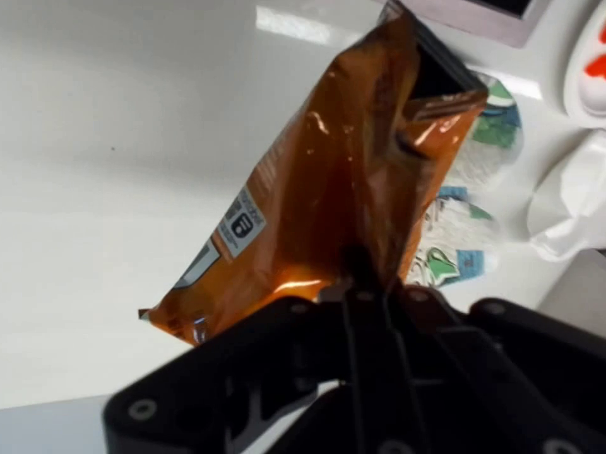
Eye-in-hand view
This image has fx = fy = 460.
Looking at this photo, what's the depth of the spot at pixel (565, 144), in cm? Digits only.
43.4

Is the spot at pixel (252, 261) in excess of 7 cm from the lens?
Yes.

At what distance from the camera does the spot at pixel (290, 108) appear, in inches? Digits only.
11.6

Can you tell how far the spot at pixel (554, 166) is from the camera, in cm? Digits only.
44.9

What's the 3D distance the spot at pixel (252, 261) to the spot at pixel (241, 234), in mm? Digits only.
11

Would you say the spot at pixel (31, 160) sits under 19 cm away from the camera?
No.

